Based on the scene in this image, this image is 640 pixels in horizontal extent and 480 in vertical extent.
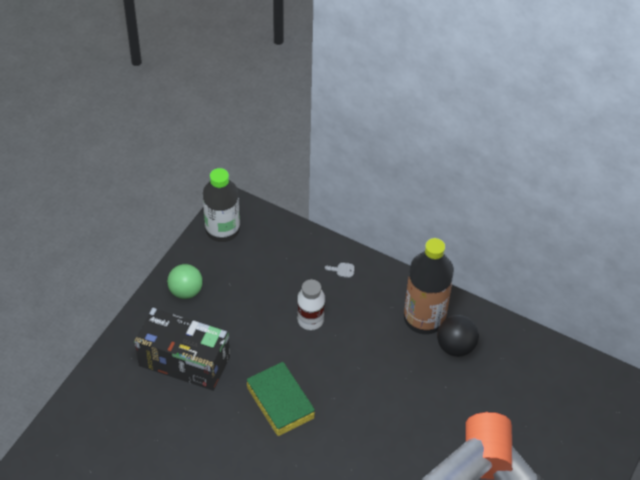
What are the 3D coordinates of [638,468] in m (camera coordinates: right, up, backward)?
(0.662, -0.475, -2.668)

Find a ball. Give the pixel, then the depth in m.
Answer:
(184, 281), 2.091 m

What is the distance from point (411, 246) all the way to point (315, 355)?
2.380ft

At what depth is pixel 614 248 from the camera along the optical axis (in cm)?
242.5

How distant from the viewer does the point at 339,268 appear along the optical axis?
2.173 meters

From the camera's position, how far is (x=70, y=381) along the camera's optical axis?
2031 mm

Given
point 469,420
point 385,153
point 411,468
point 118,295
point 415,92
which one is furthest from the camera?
point 118,295

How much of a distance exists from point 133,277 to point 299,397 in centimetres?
103.8

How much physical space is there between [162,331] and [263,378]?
0.571 ft

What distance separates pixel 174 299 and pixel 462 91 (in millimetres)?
652

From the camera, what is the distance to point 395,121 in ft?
8.144

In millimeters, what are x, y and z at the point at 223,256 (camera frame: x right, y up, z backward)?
(-164, -28, -2188)

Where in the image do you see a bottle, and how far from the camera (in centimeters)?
(311, 305), 204.9 centimeters

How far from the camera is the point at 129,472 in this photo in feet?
6.353

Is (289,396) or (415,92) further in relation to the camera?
(415,92)

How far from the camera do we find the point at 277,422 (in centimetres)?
196.5

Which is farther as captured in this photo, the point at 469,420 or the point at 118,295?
the point at 118,295

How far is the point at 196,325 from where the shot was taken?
201.2cm

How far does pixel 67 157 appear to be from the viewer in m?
3.156
